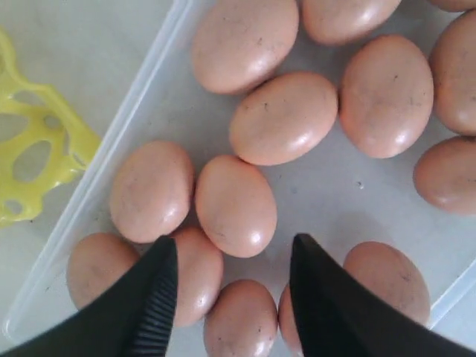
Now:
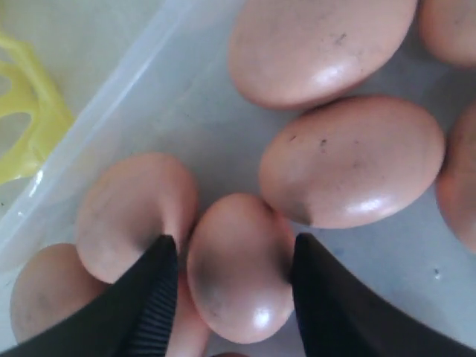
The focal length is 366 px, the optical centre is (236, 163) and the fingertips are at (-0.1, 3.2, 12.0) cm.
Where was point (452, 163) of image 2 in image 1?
[343, 104]
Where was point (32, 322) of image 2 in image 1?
[91, 287]
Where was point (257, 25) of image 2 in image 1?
[208, 44]
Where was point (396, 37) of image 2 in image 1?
[291, 34]
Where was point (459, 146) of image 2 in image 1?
[344, 91]
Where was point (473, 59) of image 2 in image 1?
[336, 39]
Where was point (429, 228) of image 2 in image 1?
[343, 151]
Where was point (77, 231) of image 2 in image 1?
[115, 209]
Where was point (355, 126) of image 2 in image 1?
[281, 92]
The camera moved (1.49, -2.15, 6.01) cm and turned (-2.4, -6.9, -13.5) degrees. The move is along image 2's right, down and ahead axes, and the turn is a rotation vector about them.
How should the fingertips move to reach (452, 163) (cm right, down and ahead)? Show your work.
In image 1: (343, 104)
Lens distortion: small
Without the rotation = (343, 104) rotated by (2.4, 6.9, 13.5) degrees = (407, 119)
Parallax in x = 407 - 452 = -45 px
Pixels from centre = 407 - 236 = 171 px
Depth = (focal length × move right - pixels from centre × move ahead) / parallax = (366 × 1.49 - 171 × 6.01) / (-45) = (545.34 - 1027.71) / (-45) = -482.37 / (-45) = 10.7 cm
Right of the camera = (x - centre x) × depth / focal length = (452 - 236) × 10.7 / 366 = 6.3 cm
Down from the camera = (y - centre y) × depth / focal length = (163 - 163) × 10.7 / 366 = 0.0 cm
Offset = (right, down, depth) - fingertips = (6.3, 0.0, 10.7) - (-0.1, 3.2, 12.0) = (6.4, -3.2, -1.3) cm
Between the fingers? no
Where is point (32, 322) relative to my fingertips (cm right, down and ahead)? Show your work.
In image 1: (91, 287)
Lens distortion: small
Without the rotation = (91, 287) rotated by (2.4, 6.9, 13.5) degrees = (119, 235)
Parallax in x = 119 - 32 = 87 px
Pixels from centre = 119 - 236 = -117 px
Depth = (focal length × move right - pixels from centre × move ahead) / parallax = (366 × 1.49 - (-117) × 6.01) / 87 = (545.34 - (-703.17)) / 87 = 1248.51 / 87 = 14.4 cm
Right of the camera = (x - centre x) × depth / focal length = (32 - 236) × 14.4 / 366 = -8.0 cm
Down from the camera = (y - centre y) × depth / focal length = (322 - 163) × 14.4 / 366 = 6.3 cm
Offset = (right, down, depth) - fingertips = (-8.0, 6.3, 14.4) - (-0.1, 3.2, 12.0) = (-7.9, 3.1, 2.4) cm
Between the fingers? no
